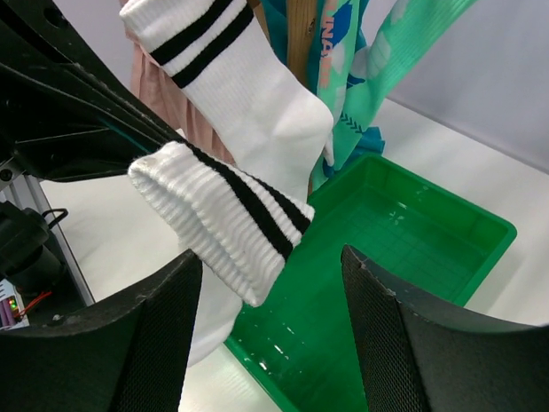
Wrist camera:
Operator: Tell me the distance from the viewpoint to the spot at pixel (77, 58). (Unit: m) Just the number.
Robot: 0.142
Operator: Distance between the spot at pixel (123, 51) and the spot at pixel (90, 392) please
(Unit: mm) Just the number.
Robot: 786
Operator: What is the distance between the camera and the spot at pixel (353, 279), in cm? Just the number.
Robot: 13.1
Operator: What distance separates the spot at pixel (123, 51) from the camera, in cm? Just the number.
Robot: 70.8
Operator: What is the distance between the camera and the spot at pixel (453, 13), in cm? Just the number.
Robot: 34.8
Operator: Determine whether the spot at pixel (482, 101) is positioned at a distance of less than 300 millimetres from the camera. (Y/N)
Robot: N
